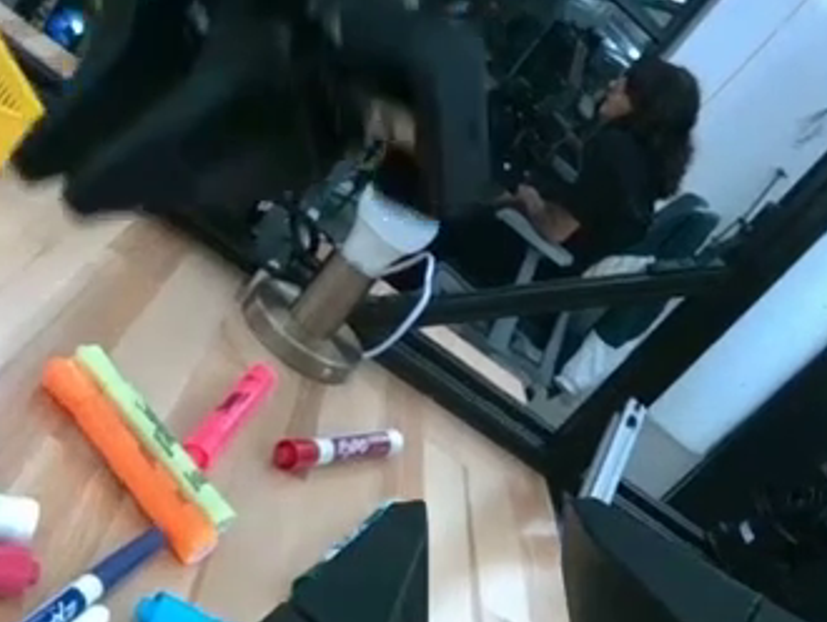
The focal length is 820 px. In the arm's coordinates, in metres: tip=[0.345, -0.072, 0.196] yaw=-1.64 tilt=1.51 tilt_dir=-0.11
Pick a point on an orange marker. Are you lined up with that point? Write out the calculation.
Orange marker: pixel (126, 452)
Going straight down, the gripper lands: below the image
Offset right in the image ≈ -0.057 m
Offset up in the image ≈ 0.242 m
Image right, in the arm's axes = (cos(yaw), sin(yaw)) = (cos(-1.64), sin(-1.64)) = (-0.069, -0.998)
Image up, in the arm's axes = (-sin(yaw), cos(yaw)) = (0.998, -0.069)
Move = offset right × image right + offset up × image up = -0.057 × (-0.069, -0.998) + 0.242 × (0.998, -0.069) = (0.245, 0.040) m
New position = tip + move = (0.345, -0.072) + (0.245, 0.040) = (0.590, -0.032) m
Distance to move = √(0.245² + 0.040²) = 0.248 m
Lined up (within 0.02 m)? 0.248 ≥ 0.02, so no
